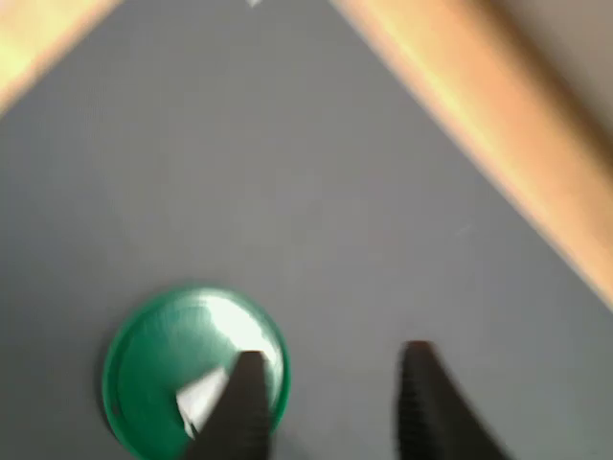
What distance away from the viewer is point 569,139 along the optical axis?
0.325 meters

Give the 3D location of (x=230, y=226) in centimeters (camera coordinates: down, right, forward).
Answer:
(-0.1, -3.7, 28.3)

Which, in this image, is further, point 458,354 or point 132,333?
point 458,354

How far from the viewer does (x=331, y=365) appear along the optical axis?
0.294 metres

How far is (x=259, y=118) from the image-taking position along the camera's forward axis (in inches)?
11.25

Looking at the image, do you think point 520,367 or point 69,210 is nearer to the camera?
point 69,210

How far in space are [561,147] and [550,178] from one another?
1.9cm

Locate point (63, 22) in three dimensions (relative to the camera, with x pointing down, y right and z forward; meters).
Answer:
(-0.094, -0.110, 0.265)

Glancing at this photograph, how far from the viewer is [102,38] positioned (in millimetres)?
271

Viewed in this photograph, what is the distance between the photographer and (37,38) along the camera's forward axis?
0.263 metres

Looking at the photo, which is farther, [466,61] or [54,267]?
[466,61]

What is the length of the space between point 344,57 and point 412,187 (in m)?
0.075

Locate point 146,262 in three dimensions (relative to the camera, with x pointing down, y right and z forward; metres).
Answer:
(0.015, -0.075, 0.274)

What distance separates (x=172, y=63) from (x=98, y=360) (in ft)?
0.468

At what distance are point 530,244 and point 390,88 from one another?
11.4cm

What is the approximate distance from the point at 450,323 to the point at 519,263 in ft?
0.168

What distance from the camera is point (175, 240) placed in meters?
0.277

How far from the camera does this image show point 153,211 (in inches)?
10.80

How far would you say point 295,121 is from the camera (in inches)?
11.41

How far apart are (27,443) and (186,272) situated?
0.101 metres

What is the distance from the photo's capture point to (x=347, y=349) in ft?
0.970
